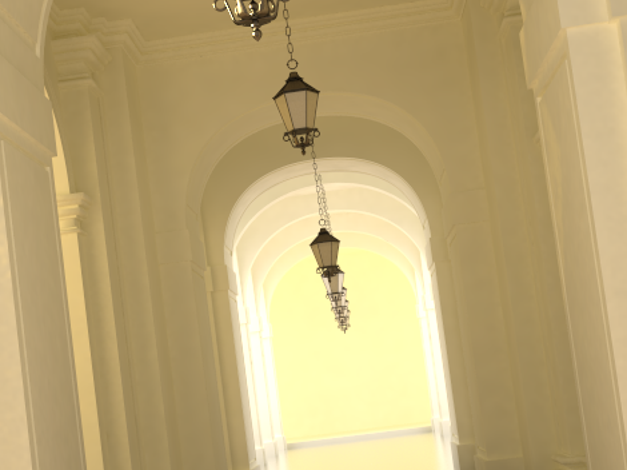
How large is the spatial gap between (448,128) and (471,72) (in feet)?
2.60

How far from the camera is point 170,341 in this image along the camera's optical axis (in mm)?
15674

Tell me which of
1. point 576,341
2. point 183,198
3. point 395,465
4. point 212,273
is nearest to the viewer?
point 576,341

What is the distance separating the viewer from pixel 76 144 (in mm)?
14263

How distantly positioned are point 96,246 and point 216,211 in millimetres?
6455

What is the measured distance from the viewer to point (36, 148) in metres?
8.36

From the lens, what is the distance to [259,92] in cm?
1607

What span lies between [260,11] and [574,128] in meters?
2.57

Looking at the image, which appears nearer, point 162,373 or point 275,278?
point 162,373

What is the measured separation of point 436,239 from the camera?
795 inches

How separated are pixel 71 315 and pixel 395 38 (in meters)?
5.88

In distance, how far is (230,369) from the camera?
2008 cm

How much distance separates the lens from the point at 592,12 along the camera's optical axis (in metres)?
7.28

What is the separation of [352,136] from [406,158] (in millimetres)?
999

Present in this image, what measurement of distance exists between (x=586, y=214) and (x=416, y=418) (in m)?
35.0

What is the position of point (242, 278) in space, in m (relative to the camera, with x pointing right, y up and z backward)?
(-1.81, -1.11, -29.41)

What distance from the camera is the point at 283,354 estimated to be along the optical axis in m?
42.2

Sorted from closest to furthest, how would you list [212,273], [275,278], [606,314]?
[606,314] → [212,273] → [275,278]

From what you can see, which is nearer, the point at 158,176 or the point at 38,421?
the point at 38,421

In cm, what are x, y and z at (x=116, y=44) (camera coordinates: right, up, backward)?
(-254, 244, -1518)

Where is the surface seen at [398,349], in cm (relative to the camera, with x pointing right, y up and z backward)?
(304, -413, -4203)

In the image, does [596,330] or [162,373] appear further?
[162,373]

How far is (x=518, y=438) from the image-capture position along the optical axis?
1532 cm
